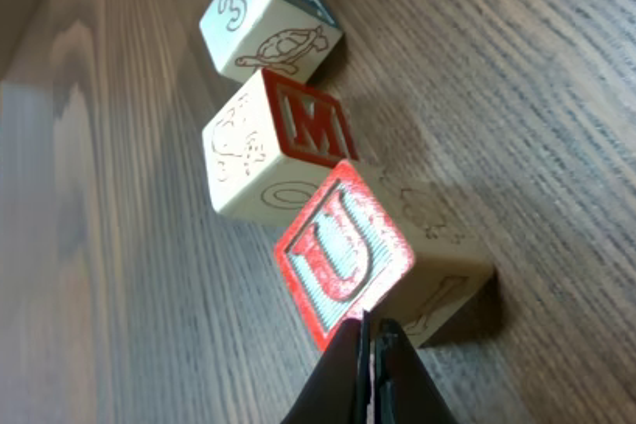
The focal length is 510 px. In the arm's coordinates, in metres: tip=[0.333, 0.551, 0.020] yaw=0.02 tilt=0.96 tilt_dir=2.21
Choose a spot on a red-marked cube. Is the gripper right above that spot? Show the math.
Red-marked cube: at (381, 257)
Going straight down, the gripper lands at: (448, 337)
Offset right in the image: about 0.004 m
Offset up in the image: about 0.016 m
Image right, in the arm's axes = (cos(yaw), sin(yaw)) = (cos(0.02), sin(0.02)) = (1.000, 0.020)
Image up, in the arm's axes = (-sin(yaw), cos(yaw)) = (-0.020, 1.000)
Move = offset right * image right + offset up * image up = 0.004 * (1.000, 0.020) + 0.016 * (-0.020, 1.000) = (0.004, 0.016) m
Target = tip + move = (0.333, 0.551) + (0.004, 0.016) = (0.337, 0.567) m
Distance to move = sqrt(0.004^2 + 0.016^2) = 0.016 m
Lined up (within 0.02 m)? 0.016 < 0.02, so yes
